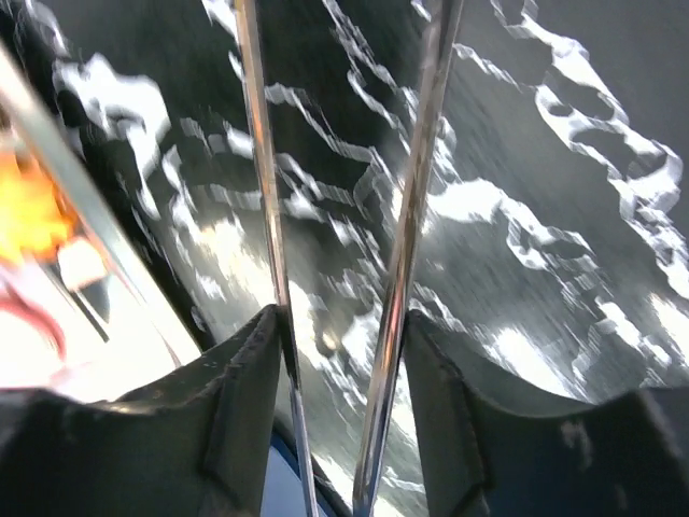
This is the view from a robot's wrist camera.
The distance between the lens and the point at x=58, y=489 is 39 millimeters.
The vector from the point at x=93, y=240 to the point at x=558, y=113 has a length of 197 millimeters.
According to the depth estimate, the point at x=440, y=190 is 177 millimeters from the camera.
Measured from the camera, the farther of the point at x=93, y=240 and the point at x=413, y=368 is the point at x=93, y=240.
